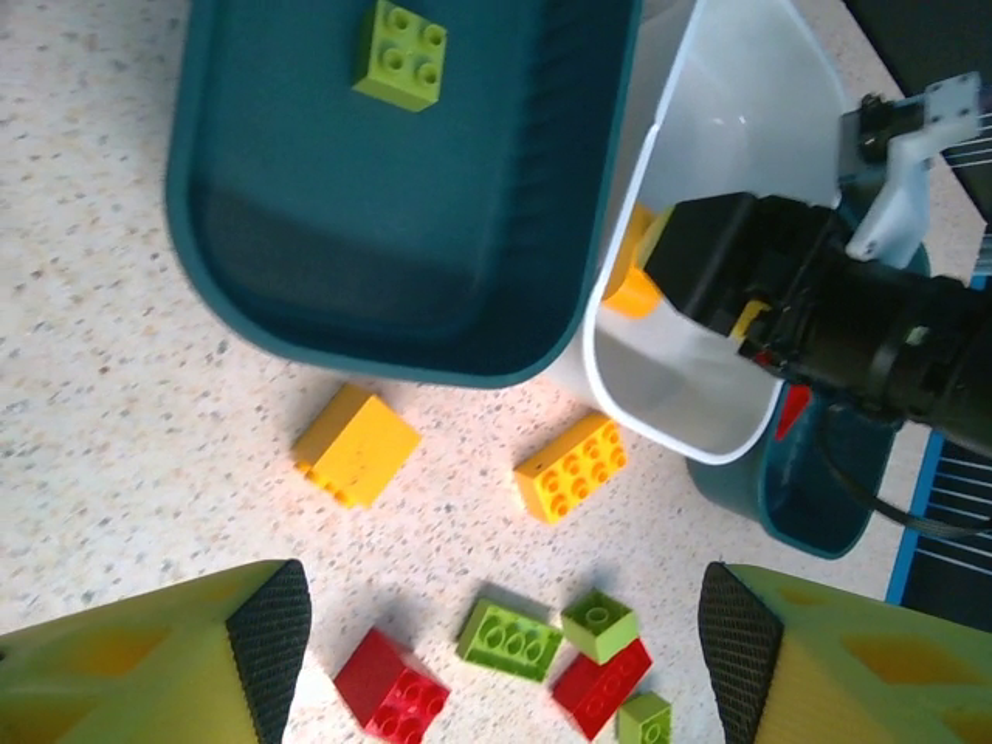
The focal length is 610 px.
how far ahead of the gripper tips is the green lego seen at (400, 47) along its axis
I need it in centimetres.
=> 21.1 centimetres from the fingertips.
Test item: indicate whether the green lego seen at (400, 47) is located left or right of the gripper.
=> Left for the green lego seen at (400, 47).
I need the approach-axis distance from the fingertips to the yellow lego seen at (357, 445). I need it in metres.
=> Something like 0.136 metres.
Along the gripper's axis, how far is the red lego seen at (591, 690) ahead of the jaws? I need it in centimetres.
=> Around 16.5 centimetres to go.
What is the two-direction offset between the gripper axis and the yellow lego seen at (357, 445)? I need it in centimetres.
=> It's 6.0 centimetres left and 6.5 centimetres down in the gripper's frame.
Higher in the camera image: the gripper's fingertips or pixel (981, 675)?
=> The gripper's fingertips are higher in the camera image.
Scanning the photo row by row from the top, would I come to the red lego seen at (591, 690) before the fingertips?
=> Nope.
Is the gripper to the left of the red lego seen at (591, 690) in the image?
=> Yep.
